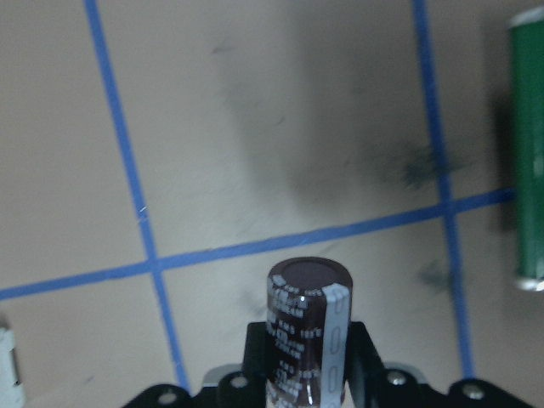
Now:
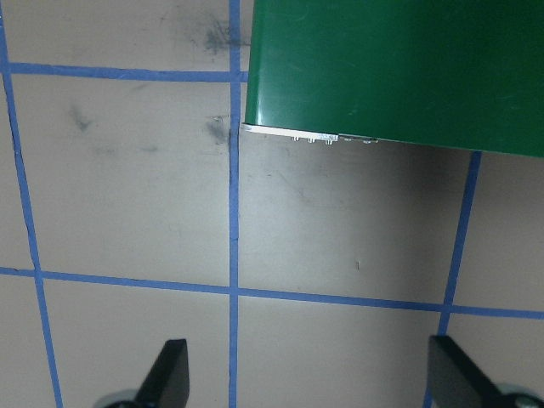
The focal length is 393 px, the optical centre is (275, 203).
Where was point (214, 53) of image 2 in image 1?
[417, 187]
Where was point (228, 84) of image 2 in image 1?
[439, 219]
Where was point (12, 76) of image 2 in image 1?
[164, 272]
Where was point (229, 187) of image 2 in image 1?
[462, 344]
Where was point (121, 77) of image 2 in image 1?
[302, 243]
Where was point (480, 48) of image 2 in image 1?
out of view
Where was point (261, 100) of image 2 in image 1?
out of view
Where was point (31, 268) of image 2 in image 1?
out of view
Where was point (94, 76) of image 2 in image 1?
[268, 249]
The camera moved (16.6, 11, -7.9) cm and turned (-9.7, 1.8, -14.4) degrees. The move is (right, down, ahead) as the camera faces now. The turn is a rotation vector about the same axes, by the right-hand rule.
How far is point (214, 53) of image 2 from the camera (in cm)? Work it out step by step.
Match in image 1: (417, 187)
Lens distortion: small
With the camera's turn undone = (417, 187) rotated by (9.7, -1.8, 14.4) degrees = (413, 155)
Parallax in x = 413 - 214 = 199 px
Pixels from centre = 413 - 275 = 138 px
Depth = (focal length × move right - pixels from centre × move ahead) / parallax = (393 × 16.6 - 138 × (-7.9)) / 199 = (6523.8 - (-1090.2)) / 199 = 7614 / 199 = 38.3 cm
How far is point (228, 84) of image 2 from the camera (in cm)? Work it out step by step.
Match in image 1: (439, 219)
Lens distortion: small
With the camera's turn undone = (439, 219) rotated by (9.7, -1.8, 14.4) degrees = (424, 192)
Parallax in x = 424 - 228 = 196 px
Pixels from centre = 424 - 275 = 149 px
Depth = (focal length × move right - pixels from centre × move ahead) / parallax = (393 × 16.6 - 149 × (-7.9)) / 196 = (6523.8 - (-1177.1)) / 196 = 7700.9 / 196 = 39.3 cm
